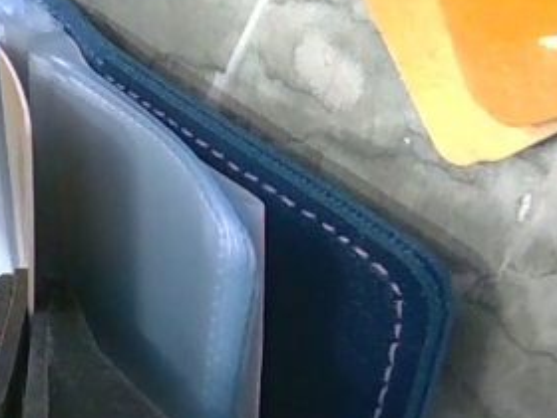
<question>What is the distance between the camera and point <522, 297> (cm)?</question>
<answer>The depth is 8.6 centimetres.</answer>
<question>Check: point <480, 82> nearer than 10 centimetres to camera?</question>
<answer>Yep.</answer>
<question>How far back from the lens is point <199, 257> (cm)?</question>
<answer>Approximately 10.6 centimetres.</answer>
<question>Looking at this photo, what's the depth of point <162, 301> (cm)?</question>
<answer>Maybe 11.5 centimetres.</answer>
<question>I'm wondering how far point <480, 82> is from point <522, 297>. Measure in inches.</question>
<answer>Best guess: 0.8 inches.</answer>
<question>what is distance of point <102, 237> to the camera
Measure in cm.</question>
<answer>12.5 centimetres, roughly.</answer>
